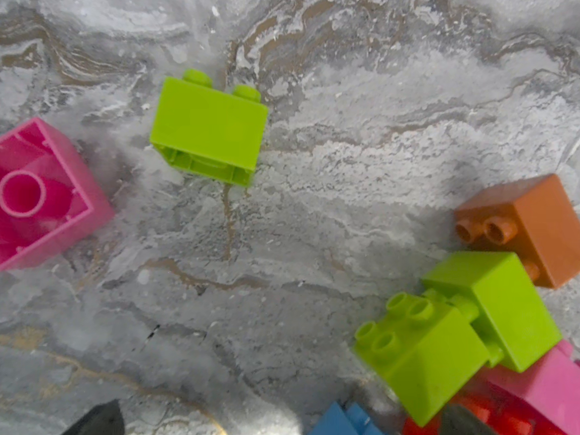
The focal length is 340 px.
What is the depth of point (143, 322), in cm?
12.6
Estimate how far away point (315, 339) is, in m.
0.13
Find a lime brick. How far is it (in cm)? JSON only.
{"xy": [515, 325], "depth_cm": 11.0}
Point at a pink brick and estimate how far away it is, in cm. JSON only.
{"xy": [562, 386], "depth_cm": 11.1}
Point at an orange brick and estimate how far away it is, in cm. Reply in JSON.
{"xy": [518, 218], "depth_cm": 11.2}
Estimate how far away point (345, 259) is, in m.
0.14
